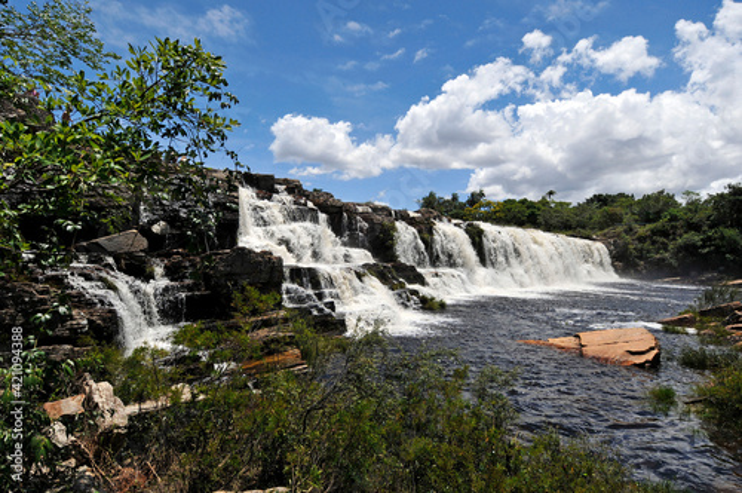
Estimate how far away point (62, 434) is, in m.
3.54
